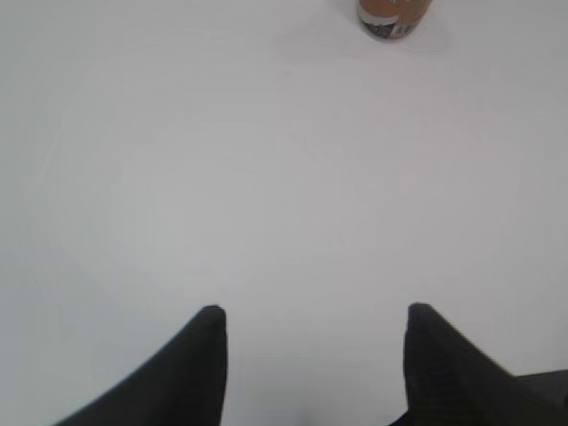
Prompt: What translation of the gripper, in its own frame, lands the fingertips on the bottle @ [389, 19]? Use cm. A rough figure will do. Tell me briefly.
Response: Travel 6 cm to the right, 8 cm up and 31 cm forward.

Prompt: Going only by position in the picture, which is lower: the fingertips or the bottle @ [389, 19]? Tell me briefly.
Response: In the picture, the fingertips appear lower than the bottle @ [389, 19].

